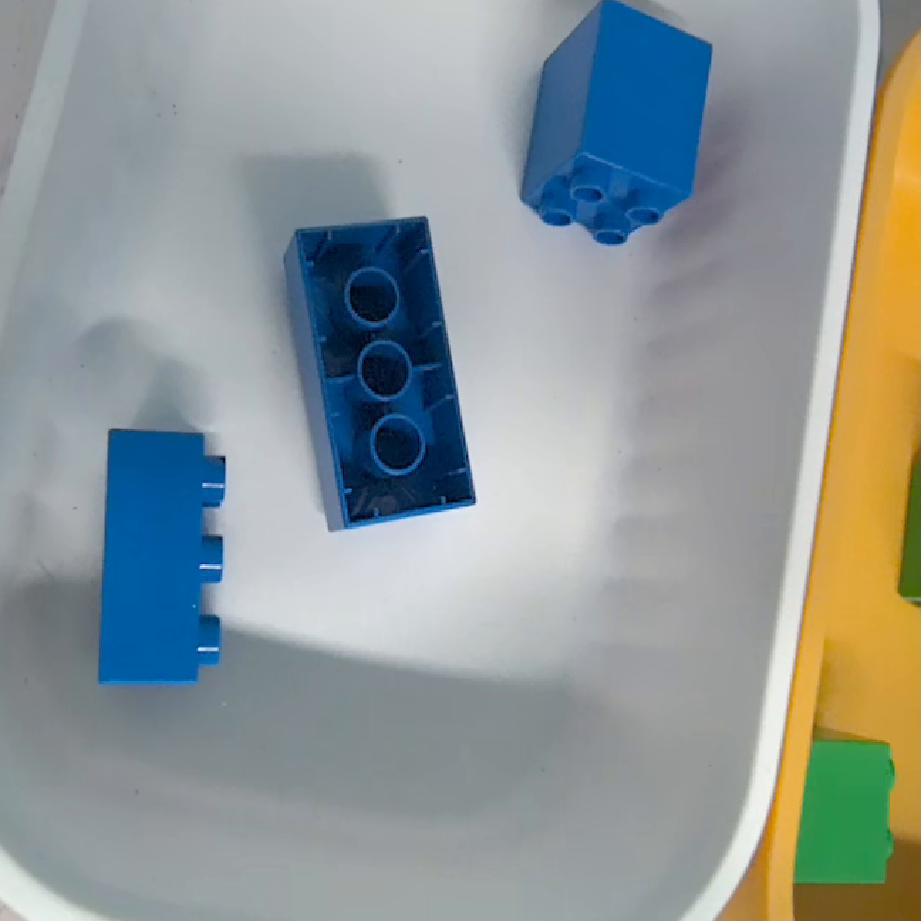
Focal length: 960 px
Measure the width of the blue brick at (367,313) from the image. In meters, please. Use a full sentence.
A gripper closing on the blue brick at (367,313) needs an opening of about 0.035m.
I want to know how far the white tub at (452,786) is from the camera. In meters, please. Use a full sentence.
From where the picture was taken, the white tub at (452,786) is about 0.234m away.
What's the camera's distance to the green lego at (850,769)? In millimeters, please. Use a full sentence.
The estimated depth of the green lego at (850,769) from the camera is 230mm.
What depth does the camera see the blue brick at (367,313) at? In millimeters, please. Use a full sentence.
The camera sees the blue brick at (367,313) at a depth of 223mm.
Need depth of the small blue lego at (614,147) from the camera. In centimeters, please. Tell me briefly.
The depth of the small blue lego at (614,147) is 22.5cm.
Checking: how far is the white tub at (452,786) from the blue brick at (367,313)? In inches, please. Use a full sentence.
The actual distance between the white tub at (452,786) and the blue brick at (367,313) is close to 4.3in.
